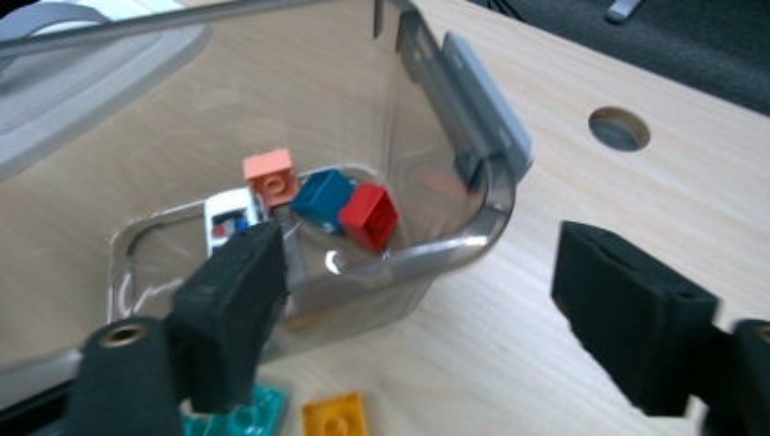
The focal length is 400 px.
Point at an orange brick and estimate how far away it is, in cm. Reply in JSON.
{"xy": [335, 416], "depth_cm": 20.4}
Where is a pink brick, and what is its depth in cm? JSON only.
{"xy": [271, 173], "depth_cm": 26.6}
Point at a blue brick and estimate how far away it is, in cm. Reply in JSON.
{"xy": [322, 197], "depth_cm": 25.3}
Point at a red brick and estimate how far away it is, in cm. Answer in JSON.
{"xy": [369, 215], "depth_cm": 24.8}
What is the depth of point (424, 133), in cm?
20.3
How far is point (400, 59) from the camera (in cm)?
20.8
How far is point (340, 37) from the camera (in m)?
0.22
